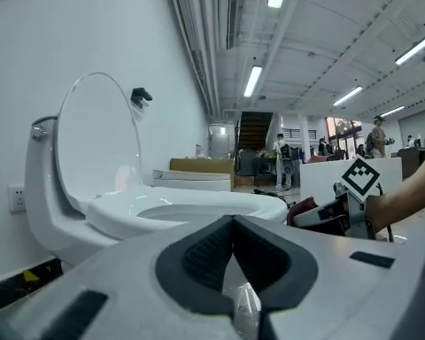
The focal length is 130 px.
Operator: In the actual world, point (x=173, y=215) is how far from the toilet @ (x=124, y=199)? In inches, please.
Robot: 6.5
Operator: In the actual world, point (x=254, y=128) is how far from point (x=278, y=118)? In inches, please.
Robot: 40.0
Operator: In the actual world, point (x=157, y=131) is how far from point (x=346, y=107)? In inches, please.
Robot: 231.4
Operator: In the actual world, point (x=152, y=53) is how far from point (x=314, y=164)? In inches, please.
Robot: 84.9
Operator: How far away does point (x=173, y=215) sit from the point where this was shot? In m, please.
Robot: 0.426
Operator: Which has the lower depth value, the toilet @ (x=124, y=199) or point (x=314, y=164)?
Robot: toilet @ (x=124, y=199)
